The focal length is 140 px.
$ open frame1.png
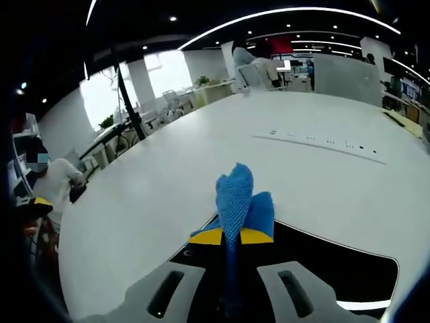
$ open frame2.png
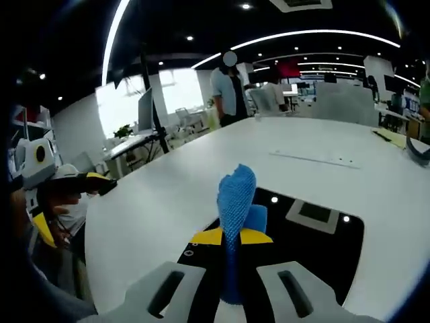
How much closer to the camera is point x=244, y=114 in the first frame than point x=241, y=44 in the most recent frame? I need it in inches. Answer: 102.8
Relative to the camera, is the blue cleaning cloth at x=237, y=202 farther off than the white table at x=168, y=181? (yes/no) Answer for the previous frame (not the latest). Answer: no
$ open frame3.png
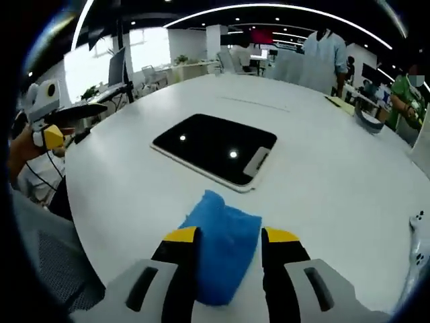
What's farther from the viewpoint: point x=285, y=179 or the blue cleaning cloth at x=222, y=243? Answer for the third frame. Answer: point x=285, y=179
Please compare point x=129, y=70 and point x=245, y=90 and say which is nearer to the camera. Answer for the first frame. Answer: point x=245, y=90
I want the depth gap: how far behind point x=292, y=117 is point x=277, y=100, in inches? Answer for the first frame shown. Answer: 7.4
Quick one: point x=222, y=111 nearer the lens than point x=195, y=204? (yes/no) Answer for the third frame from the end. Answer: no
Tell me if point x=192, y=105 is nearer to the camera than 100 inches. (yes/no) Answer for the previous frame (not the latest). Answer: no
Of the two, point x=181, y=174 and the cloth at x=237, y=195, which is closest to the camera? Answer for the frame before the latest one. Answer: cloth at x=237, y=195
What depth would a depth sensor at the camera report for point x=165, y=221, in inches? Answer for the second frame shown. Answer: 9.7
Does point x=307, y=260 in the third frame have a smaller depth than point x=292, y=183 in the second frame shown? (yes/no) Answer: yes
